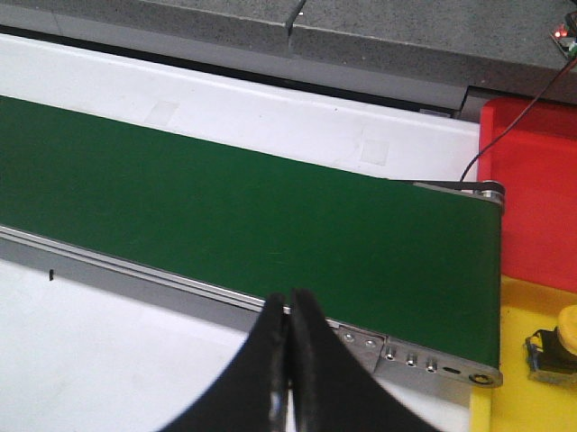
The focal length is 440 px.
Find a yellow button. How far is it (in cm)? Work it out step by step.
Position in the image: (568, 315)
Edge pixels: (567, 307), (567, 350)
Apparent span = 350 - 307 = 43 px
Actual span ~ 3.0 cm
Depth = focal length * actual span / apparent span = 440 * 3.0 / 43 = 30.7 cm
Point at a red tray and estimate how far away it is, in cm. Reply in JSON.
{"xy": [534, 161], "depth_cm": 51.8}
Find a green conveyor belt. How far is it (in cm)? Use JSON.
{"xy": [398, 258], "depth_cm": 35.5}
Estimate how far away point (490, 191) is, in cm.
39.8
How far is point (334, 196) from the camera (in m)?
0.39
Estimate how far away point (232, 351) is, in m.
0.38
